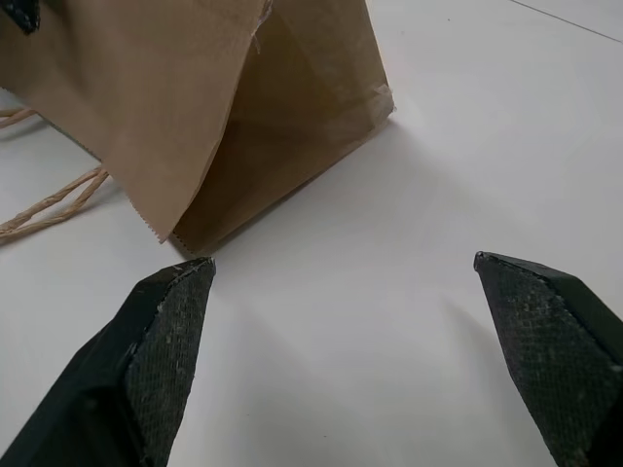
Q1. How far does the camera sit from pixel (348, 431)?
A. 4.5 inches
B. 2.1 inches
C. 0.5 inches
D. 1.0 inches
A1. A

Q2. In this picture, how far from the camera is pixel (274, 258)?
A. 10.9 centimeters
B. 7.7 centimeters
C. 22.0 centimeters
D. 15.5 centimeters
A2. D

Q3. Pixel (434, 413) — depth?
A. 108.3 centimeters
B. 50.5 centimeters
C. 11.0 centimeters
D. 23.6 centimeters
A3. C

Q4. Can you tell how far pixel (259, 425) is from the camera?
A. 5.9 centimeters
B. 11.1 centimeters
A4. B

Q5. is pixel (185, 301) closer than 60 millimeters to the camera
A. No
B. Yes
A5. A

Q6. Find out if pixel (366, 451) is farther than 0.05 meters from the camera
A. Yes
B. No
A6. A

